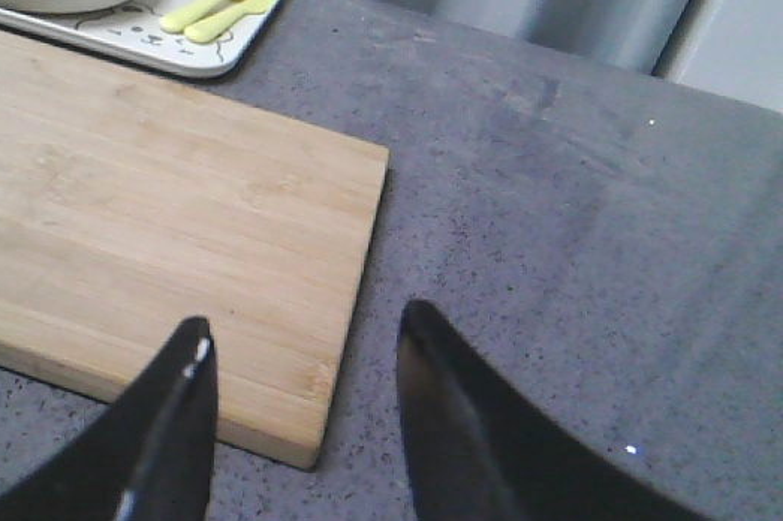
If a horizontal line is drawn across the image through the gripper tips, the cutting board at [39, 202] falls above it.
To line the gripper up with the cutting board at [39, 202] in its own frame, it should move 0.131 meters left and 0.074 meters down.
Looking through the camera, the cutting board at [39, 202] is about 0.360 meters away.
